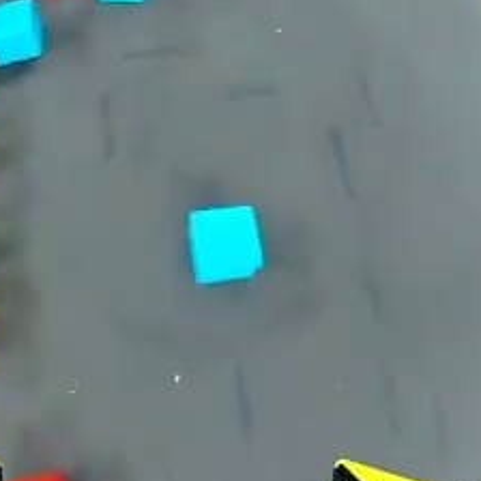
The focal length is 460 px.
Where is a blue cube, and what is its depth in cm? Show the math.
Pixel: (224, 237)
Edge pixels: (220, 209), (230, 279)
Span in pixels = √((230 - 220)² + (279 - 209)²) = 71 px
Physical span ≈ 3.4 cm
Distance from the camera = focal length × physical span / span in pixels = 460 × 3.4 / 71 = 22.0 cm
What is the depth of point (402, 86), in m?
0.253
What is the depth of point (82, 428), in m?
0.226
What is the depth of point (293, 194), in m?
0.242
